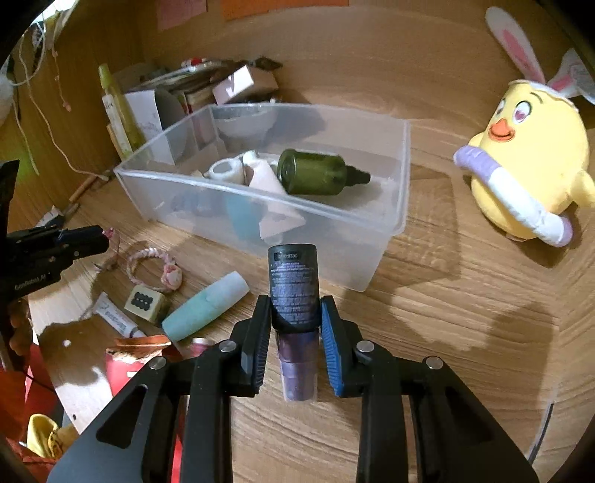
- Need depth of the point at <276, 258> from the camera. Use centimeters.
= 10.8
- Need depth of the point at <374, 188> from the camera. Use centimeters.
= 23.2
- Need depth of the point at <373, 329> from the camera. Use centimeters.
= 14.0
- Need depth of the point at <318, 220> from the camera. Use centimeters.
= 11.6
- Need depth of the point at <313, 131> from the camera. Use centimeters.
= 23.5
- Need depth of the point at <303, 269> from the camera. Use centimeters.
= 10.5
